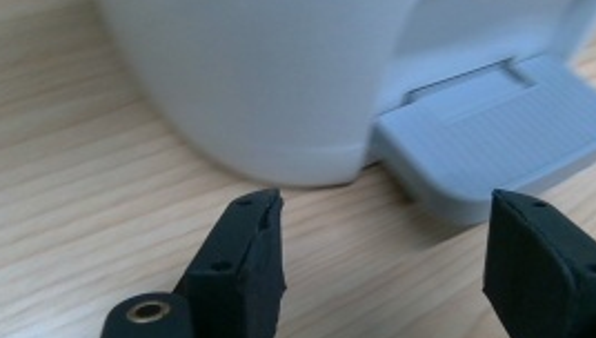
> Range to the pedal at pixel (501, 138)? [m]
Depth: 0.128 meters.
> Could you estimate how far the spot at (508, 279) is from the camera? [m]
Its depth is about 0.083 meters.
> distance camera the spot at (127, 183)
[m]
The camera is 0.151 meters from the spot at (127, 183).
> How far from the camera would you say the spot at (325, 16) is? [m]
0.097 meters.
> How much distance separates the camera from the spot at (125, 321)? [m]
Somewhere near 0.065 meters.
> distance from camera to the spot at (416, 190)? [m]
Maybe 0.125 meters.
